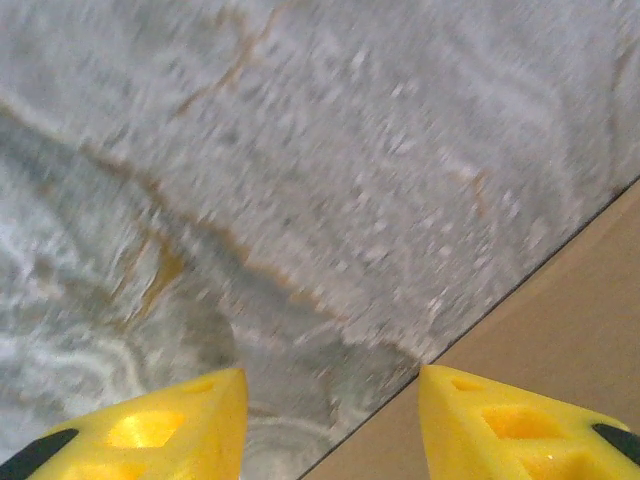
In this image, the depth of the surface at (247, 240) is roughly 0.084m.
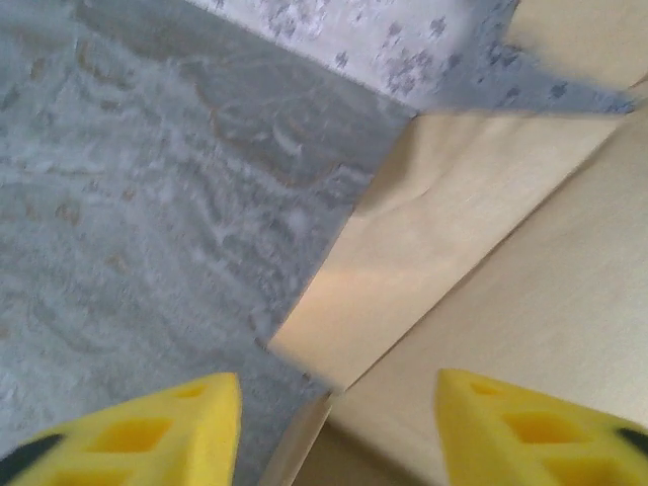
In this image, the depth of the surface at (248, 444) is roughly 0.214m.
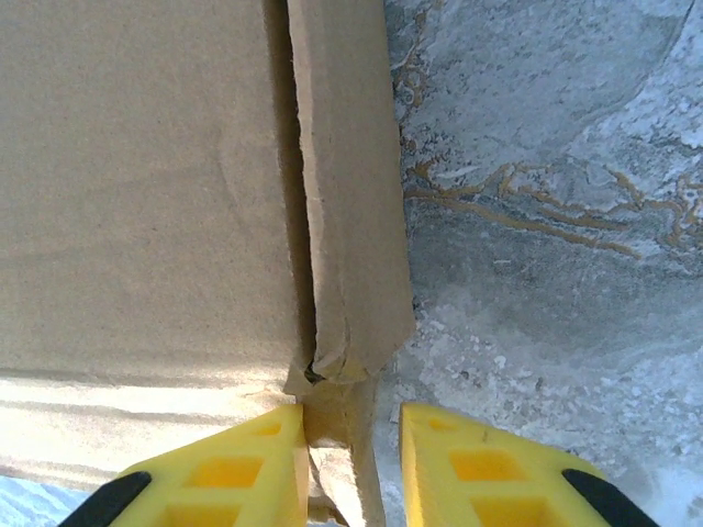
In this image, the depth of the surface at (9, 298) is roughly 0.122m.
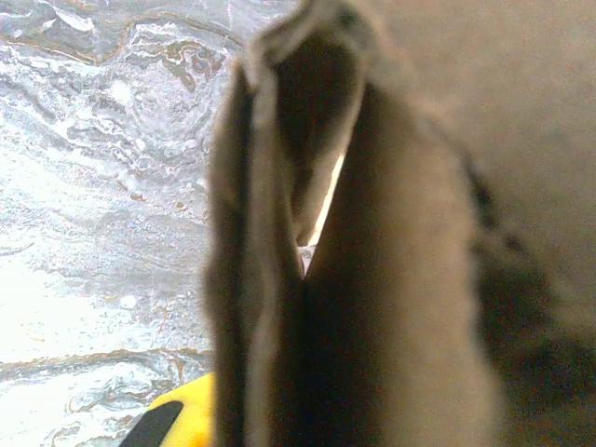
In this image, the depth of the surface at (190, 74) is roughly 0.326m.
